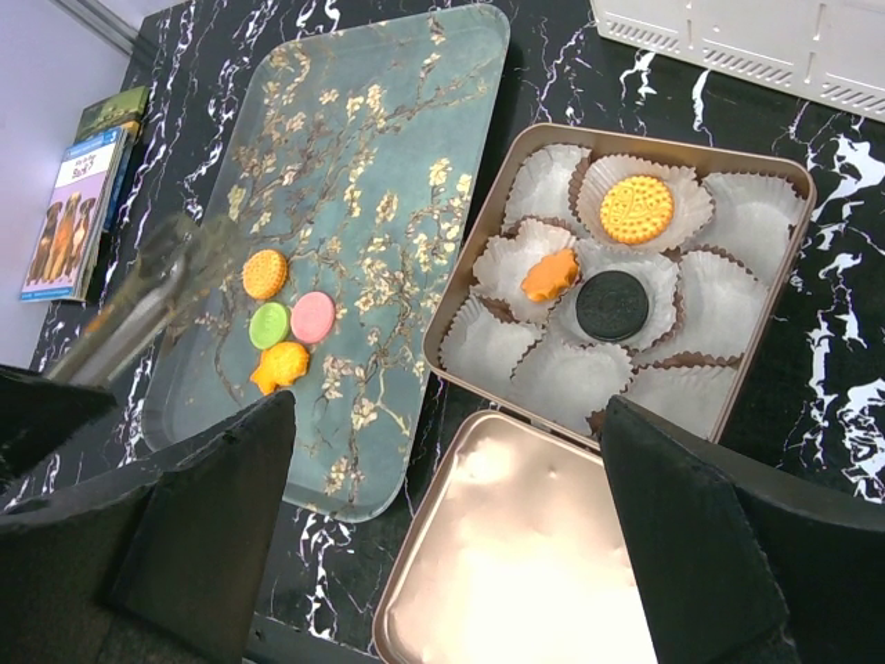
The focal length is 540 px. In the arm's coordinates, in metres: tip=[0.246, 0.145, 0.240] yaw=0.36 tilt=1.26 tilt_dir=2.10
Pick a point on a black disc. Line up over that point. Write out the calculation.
Black disc: at (613, 300)
Spot straight below the gripper: (610, 476)
Offset right in the picture: about 0.017 m
Offset up in the picture: about 0.109 m
Picture right, in the arm's axes = (cos(yaw), sin(yaw)) = (cos(0.36), sin(0.36)) = (0.936, 0.352)
Picture up, in the arm's axes = (-sin(yaw), cos(yaw)) = (-0.352, 0.936)
Move = offset right * picture right + offset up * picture up = 0.017 * (0.936, 0.352) + 0.109 * (-0.352, 0.936) = (-0.022, 0.108) m
New position = tip + move = (0.246, 0.145) + (-0.022, 0.108) = (0.224, 0.253) m
Length of the move = sqrt((-0.022)^2 + 0.108^2) = 0.110 m
Lined up before moving (within 0.02 m)? 0.110 >= 0.02, so no
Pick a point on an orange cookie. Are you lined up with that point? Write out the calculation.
Orange cookie: at (638, 206)
Spot straight below the gripper: (610, 476)
Offset right in the picture: about 0.040 m
Offset up in the picture: about 0.172 m
Picture right, in the arm's axes = (cos(yaw), sin(yaw)) = (cos(0.36), sin(0.36)) = (0.936, 0.352)
Picture up, in the arm's axes = (-sin(yaw), cos(yaw)) = (-0.352, 0.936)
Move = offset right * picture right + offset up * picture up = 0.040 * (0.936, 0.352) + 0.172 * (-0.352, 0.936) = (-0.023, 0.175) m
New position = tip + move = (0.246, 0.145) + (-0.023, 0.175) = (0.223, 0.320) m
Length of the move = sqrt((-0.023)^2 + 0.175^2) = 0.177 m
Lined up (within 0.02 m)? 0.177 >= 0.02, so no
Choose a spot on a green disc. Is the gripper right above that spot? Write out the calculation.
Green disc: at (268, 325)
Spot straight below the gripper: (610, 476)
Offset right in the picture: about -0.278 m
Offset up in the picture: about 0.142 m
Picture right, in the arm's axes = (cos(yaw), sin(yaw)) = (cos(0.36), sin(0.36)) = (0.936, 0.352)
Picture up, in the arm's axes = (-sin(yaw), cos(yaw)) = (-0.352, 0.936)
Move = offset right * picture right + offset up * picture up = -0.278 * (0.936, 0.352) + 0.142 * (-0.352, 0.936) = (-0.310, 0.035) m
New position = tip + move = (0.246, 0.145) + (-0.310, 0.035) = (-0.064, 0.180) m
Length of the move = sqrt((-0.310)^2 + 0.035^2) = 0.312 m
Lined up (within 0.02 m)? 0.312 >= 0.02, so no
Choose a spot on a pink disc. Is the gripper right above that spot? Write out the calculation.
Pink disc: at (314, 310)
Spot straight below the gripper: (610, 476)
Offset right in the picture: about -0.229 m
Offset up in the picture: about 0.148 m
Picture right, in the arm's axes = (cos(yaw), sin(yaw)) = (cos(0.36), sin(0.36)) = (0.936, 0.352)
Picture up, in the arm's axes = (-sin(yaw), cos(yaw)) = (-0.352, 0.936)
Move = offset right * picture right + offset up * picture up = -0.229 * (0.936, 0.352) + 0.148 * (-0.352, 0.936) = (-0.266, 0.058) m
New position = tip + move = (0.246, 0.145) + (-0.266, 0.058) = (-0.020, 0.203) m
Length of the move = sqrt((-0.266)^2 + 0.058^2) = 0.272 m
Lined up (within 0.02 m)? 0.272 >= 0.02, so no
